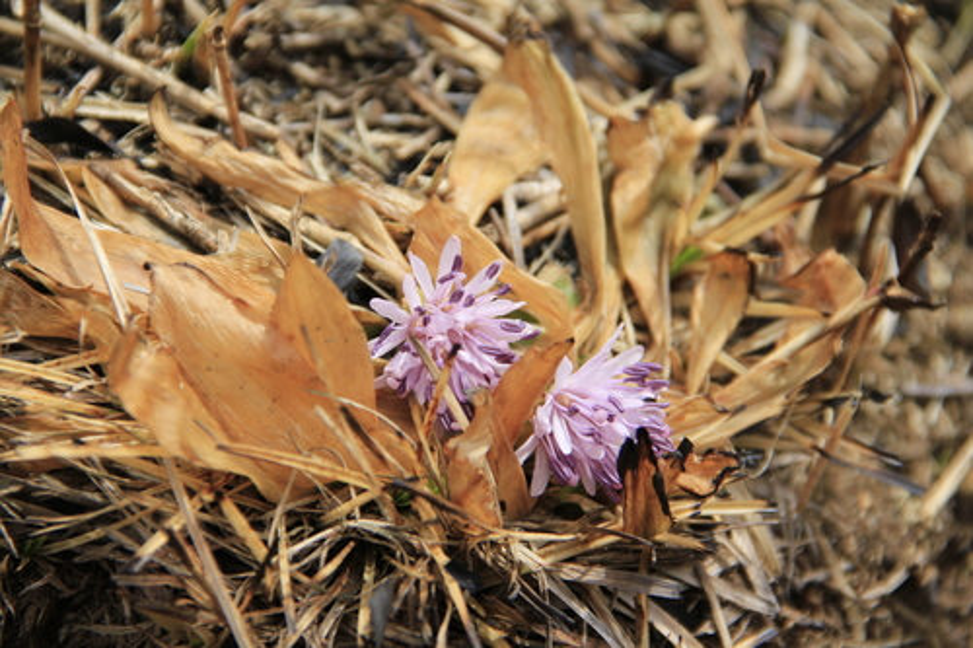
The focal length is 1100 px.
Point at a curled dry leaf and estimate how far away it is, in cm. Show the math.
Pixel: (571, 170)
Edge pixels: (520, 14), (610, 333)
Apparent span = √((610 − 520)² + (333 − 14)²) = 331 px
Physical span ≈ 8.6 cm
Depth = focal length × physical span / apparent span = 1100 × 8.6 / 331 = 28.6 cm
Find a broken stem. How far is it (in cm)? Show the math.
Pixel: (226, 84)
Edge pixels: (215, 28), (242, 146)
Apparent span = √((242 − 215)² + (146 − 28)²) = 121 px
Physical span ≈ 2.9 cm
Depth = focal length × physical span / apparent span = 1100 × 2.9 / 121 = 26.4 cm
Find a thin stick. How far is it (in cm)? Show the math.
Pixel: (143, 72)
Edge pixels: (41, 14), (279, 137)
Apparent span = √((279 − 41)² + (137 − 14)²) = 268 px
Physical span ≈ 7.0 cm
Depth = focal length × physical span / apparent span = 1100 × 7.0 / 268 = 28.7 cm
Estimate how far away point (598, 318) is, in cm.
27.7
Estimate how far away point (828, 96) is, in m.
0.358
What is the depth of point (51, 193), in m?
0.265
